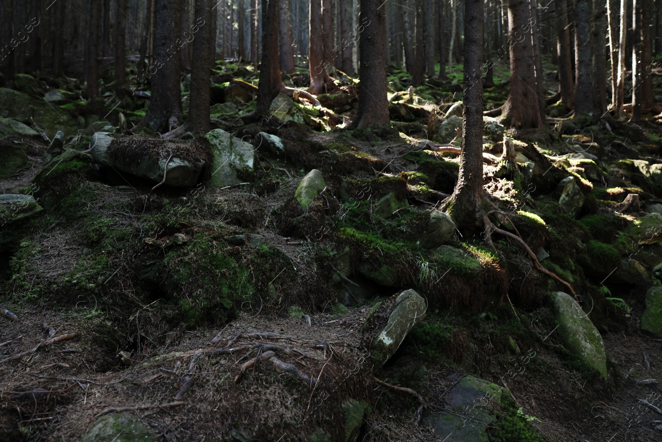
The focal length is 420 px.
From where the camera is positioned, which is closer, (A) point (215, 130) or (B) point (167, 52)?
(A) point (215, 130)

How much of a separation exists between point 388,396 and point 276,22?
8923 millimetres

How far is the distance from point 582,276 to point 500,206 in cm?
181

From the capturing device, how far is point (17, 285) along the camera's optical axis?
4238 mm

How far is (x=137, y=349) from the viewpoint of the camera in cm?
390

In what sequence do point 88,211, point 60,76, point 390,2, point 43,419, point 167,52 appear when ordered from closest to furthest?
point 43,419
point 88,211
point 167,52
point 60,76
point 390,2

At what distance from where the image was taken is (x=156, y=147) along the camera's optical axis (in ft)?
19.1

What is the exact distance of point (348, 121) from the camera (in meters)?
10.3

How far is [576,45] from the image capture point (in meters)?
14.4

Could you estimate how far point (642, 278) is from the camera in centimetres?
737

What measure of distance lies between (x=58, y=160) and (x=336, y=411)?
555 centimetres

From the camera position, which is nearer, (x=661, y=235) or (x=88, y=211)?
(x=88, y=211)

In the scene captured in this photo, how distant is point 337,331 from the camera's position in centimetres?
427

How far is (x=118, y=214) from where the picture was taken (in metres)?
5.27

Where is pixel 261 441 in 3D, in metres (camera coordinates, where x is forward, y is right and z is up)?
(2.86, -0.48, -1.51)

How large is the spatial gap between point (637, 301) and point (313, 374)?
6.61 m

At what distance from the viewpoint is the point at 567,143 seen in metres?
11.3

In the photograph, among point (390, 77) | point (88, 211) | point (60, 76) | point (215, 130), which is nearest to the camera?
point (88, 211)

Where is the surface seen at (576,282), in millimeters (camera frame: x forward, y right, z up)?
(6691, 3953, -992)

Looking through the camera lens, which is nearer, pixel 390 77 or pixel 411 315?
pixel 411 315

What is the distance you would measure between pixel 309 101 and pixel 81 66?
1680 cm

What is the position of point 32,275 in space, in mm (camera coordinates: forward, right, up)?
(4328, -3104, -569)

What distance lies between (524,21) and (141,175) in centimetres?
1019
